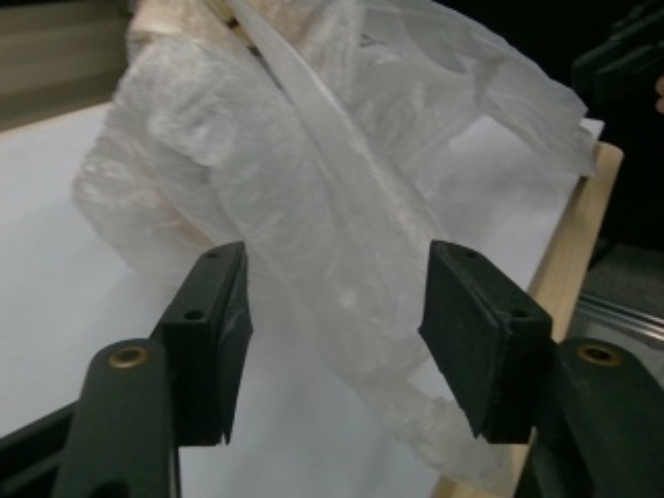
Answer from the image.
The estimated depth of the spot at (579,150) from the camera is 36.9 centimeters.
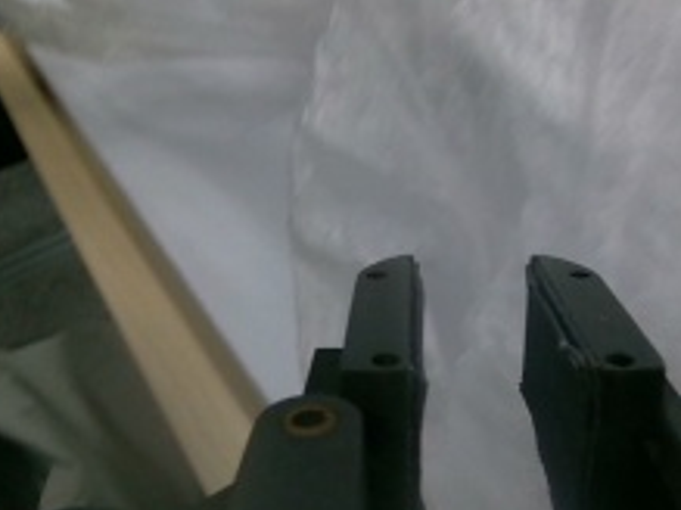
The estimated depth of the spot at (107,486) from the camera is 32.7 centimeters.
